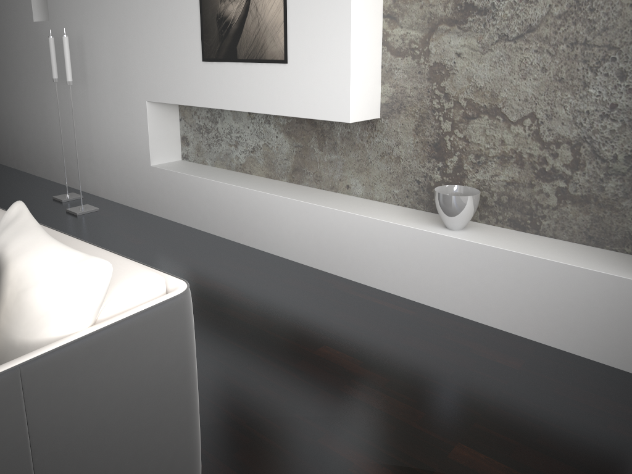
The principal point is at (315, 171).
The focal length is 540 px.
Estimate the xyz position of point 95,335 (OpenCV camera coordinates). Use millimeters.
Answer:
(-474, 352, 1170)

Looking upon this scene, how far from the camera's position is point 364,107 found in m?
2.90

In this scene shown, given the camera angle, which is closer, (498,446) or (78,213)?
(498,446)

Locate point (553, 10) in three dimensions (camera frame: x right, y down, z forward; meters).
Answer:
(1.03, -0.70, 2.36)

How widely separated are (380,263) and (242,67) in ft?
4.65

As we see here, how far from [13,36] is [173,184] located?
2694 millimetres

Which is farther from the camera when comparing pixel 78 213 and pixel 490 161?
pixel 78 213

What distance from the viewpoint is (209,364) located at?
221 cm

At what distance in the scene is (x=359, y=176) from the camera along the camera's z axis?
3.20 metres

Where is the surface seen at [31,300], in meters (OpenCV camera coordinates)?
(-0.62, 0.28, 1.18)

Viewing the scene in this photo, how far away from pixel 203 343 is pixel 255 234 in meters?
1.16

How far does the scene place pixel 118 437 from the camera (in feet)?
4.08

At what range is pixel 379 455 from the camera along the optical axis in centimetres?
171

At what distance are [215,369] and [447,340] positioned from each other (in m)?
1.00

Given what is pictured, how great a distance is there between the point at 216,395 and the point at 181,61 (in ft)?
7.62

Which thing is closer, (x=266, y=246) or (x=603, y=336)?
(x=603, y=336)

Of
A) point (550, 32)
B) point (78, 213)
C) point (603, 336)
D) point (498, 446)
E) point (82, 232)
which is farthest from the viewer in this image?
point (78, 213)

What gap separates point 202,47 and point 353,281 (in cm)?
175

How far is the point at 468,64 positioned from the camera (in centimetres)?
265

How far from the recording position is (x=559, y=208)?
8.17 ft

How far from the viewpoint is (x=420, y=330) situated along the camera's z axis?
8.10ft

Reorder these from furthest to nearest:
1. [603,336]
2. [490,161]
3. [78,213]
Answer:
[78,213], [490,161], [603,336]

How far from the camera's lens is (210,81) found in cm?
348
